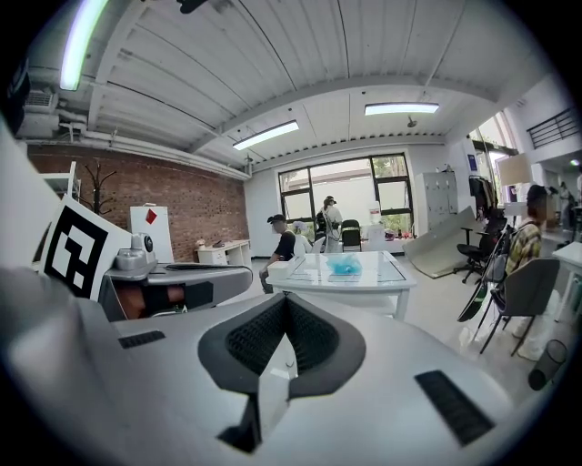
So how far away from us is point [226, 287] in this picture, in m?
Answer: 0.126 meters
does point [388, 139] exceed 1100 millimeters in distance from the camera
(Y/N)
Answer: Y
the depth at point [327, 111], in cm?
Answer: 186.3 centimeters
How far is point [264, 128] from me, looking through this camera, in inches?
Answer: 88.6 inches
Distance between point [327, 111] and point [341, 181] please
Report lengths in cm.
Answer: 191.6 centimeters
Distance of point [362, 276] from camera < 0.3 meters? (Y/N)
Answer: N
